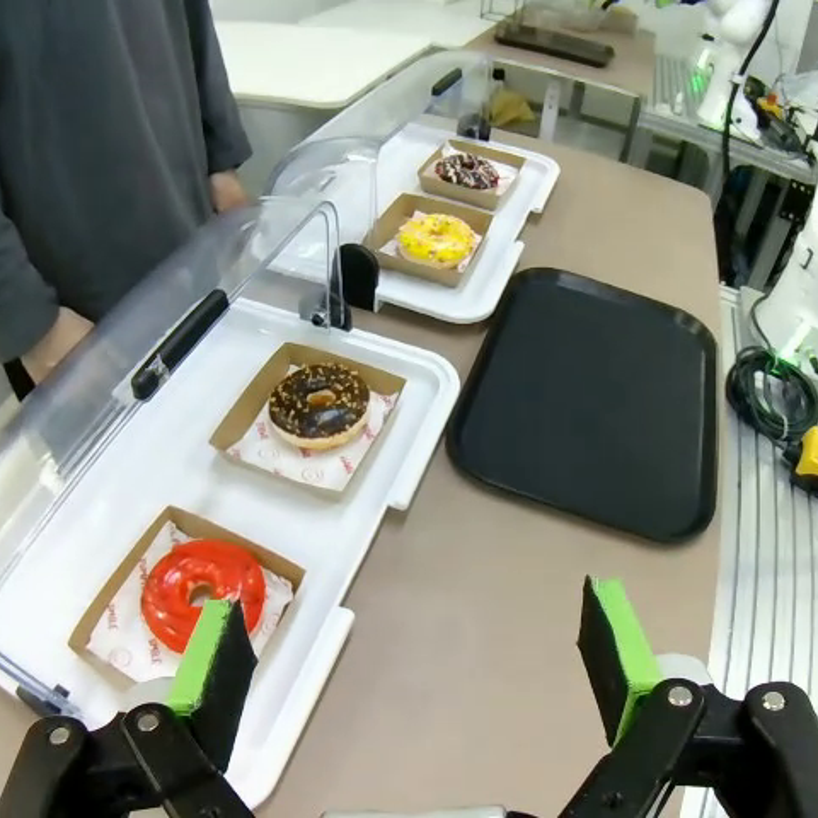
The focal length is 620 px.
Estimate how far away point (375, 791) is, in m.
0.37
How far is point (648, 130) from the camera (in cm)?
139.8
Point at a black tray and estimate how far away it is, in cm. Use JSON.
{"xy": [587, 413], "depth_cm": 59.9}
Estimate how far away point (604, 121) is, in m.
1.94
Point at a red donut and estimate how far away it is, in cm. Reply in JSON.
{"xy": [218, 566], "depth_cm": 43.9}
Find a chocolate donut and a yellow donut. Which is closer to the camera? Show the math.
Chocolate donut: at (317, 404), depth: about 55.5 cm
Yellow donut: at (438, 239), depth: about 73.3 cm
Depths: 55.5 < 73.3
Closer to the camera: chocolate donut
